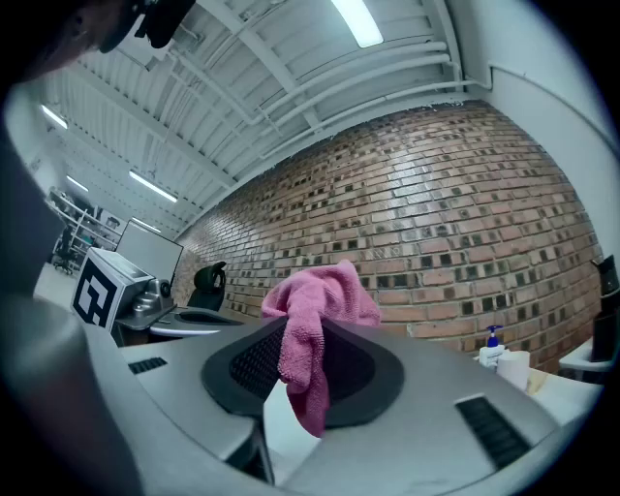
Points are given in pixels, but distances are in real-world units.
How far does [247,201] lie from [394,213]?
1.433 m

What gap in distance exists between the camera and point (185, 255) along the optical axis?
2.217m

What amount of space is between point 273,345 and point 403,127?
137.6cm

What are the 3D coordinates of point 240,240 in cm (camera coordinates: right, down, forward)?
(-58.2, -4.6, 122.2)

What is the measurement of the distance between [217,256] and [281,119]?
1.557 m

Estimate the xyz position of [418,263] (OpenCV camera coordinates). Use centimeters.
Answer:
(42.7, 6.9, 48.0)

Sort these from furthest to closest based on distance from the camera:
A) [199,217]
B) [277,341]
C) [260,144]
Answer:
[199,217]
[260,144]
[277,341]

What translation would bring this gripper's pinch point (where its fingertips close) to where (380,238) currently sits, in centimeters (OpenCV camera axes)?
(33.1, -8.5, 49.6)

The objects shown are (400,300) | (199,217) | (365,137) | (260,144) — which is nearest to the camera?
(400,300)

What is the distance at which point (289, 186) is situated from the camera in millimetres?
1164

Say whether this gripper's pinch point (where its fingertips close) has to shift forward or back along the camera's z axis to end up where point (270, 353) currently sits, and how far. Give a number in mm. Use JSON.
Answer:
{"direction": "back", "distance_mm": 23}

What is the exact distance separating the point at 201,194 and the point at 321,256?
318.6cm

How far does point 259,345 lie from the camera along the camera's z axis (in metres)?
0.071

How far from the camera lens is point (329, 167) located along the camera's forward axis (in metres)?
0.992

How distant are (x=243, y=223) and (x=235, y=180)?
1470 mm

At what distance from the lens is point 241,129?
1.497 m

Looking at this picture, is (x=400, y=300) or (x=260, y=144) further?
(x=260, y=144)

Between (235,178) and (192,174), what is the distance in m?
0.903

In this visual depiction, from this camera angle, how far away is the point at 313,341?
0.095m

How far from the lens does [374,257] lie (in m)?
0.586

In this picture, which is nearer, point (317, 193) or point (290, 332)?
point (290, 332)

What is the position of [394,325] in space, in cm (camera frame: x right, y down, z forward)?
(31.8, 28.6, 44.3)

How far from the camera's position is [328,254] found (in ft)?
2.337

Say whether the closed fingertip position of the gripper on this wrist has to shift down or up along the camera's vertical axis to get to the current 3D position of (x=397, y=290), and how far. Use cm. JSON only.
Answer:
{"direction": "down", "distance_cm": 11.4}

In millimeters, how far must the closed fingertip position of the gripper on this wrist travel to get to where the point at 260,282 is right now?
851

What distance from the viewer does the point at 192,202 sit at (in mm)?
2836

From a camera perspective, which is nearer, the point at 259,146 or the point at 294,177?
the point at 294,177
